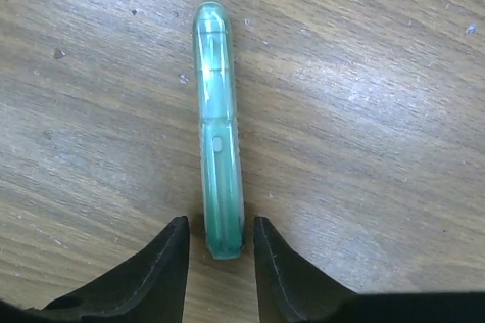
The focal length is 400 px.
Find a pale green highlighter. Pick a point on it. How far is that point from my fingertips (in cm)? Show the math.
Where the fingertips would meet: at (220, 227), depth: about 14.9 cm
Pale green highlighter: at (211, 29), depth: about 13.3 cm
Ahead = object depth - fingertip depth = 13.3 - 14.9 = -1.6 cm
Right of the fingertips: about -0.2 cm
Down from the fingertips: about -6.8 cm
Total distance = sqrt(ahead^2 + right^2 + down^2) = sqrt((-1.6)^2 + (-0.2)^2 + (-6.8)^2) = 7.0 cm
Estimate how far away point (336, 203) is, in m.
0.16
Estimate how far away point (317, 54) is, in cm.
14.4
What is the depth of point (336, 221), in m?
0.16
